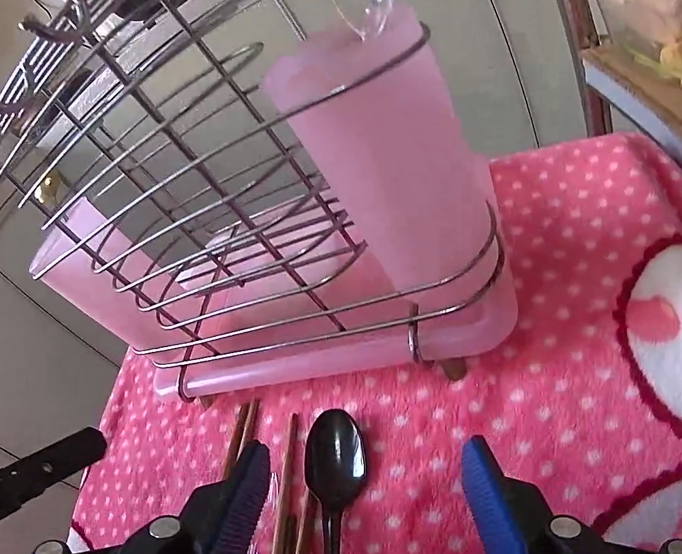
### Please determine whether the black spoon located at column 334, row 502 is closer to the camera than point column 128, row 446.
Yep

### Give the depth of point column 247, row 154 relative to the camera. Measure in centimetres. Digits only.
100.7

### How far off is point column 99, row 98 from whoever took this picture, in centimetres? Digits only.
86.0

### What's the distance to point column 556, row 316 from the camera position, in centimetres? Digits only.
20.7

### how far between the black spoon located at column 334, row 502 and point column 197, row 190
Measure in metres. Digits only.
1.027

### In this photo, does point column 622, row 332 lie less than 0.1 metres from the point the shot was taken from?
Nope

